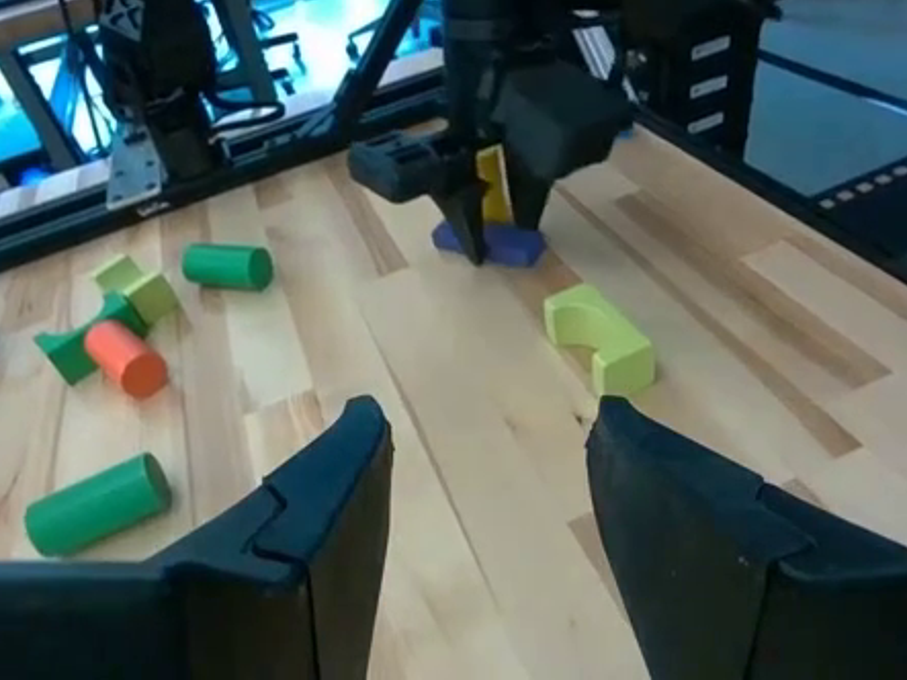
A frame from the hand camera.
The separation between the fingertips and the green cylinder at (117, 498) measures 279 mm.
